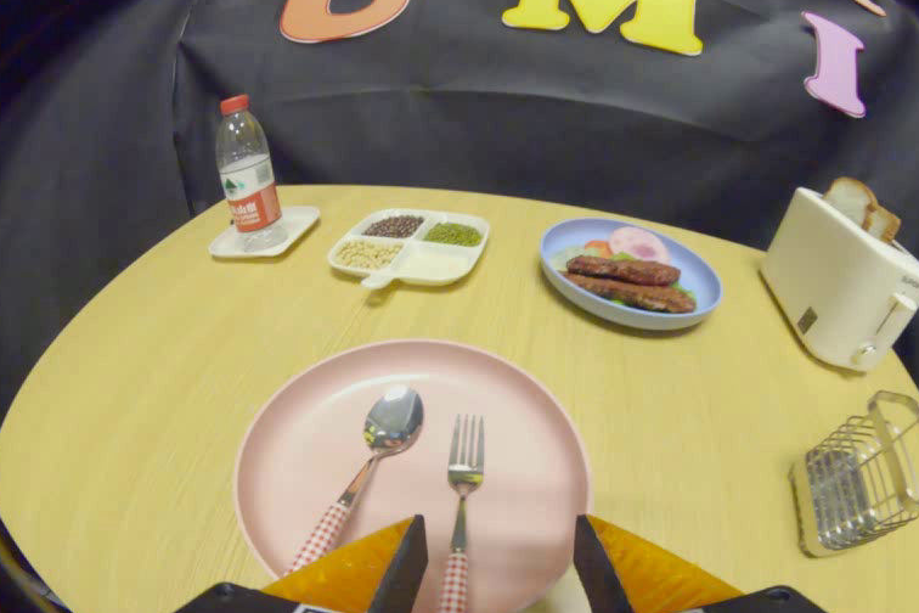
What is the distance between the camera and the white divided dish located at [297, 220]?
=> 425 millimeters
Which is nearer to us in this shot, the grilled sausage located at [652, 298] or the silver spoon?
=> The silver spoon
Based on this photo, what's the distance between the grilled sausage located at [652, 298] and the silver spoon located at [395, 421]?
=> 246 millimeters
